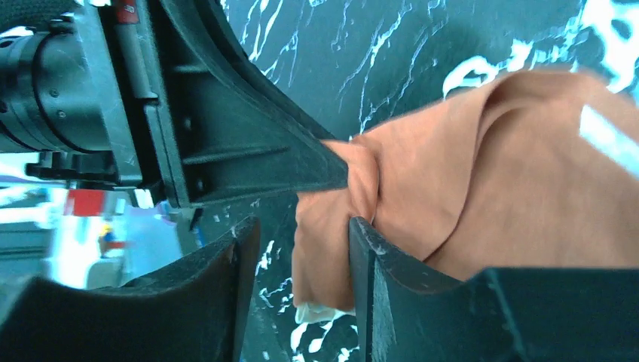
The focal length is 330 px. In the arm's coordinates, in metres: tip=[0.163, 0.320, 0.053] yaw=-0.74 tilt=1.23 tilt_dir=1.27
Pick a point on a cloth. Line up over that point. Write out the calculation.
Cloth: at (493, 182)
Where the gripper would land: (314, 223)
Offset right in the picture ~ 0.071 m
Offset up in the picture ~ 0.012 m
Picture right, in the arm's axes = (cos(yaw), sin(yaw)) = (cos(-0.74), sin(-0.74)) = (0.738, -0.674)
Picture up, in the arm's axes = (-sin(yaw), cos(yaw)) = (0.674, 0.738)
Move = offset right * picture right + offset up * picture up = 0.071 * (0.738, -0.674) + 0.012 * (0.674, 0.738) = (0.060, -0.039) m
New position = tip + move = (0.163, 0.320) + (0.060, -0.039) = (0.223, 0.281) m
Distance to move = sqrt(0.060**2 + (-0.039)**2) = 0.072 m
Lined up to begin with (within 0.02 m)? 0.072 >= 0.02, so no
